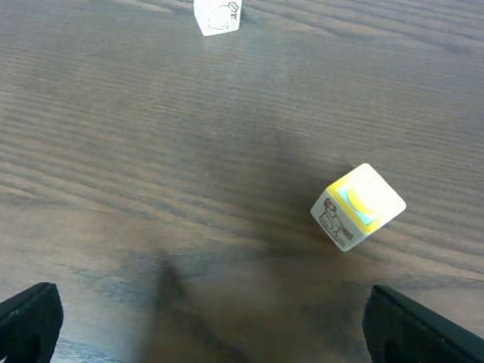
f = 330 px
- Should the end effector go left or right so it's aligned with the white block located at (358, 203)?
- Right.
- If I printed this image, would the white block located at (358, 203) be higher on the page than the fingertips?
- Yes.
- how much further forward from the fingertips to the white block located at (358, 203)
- 7.2 centimetres.
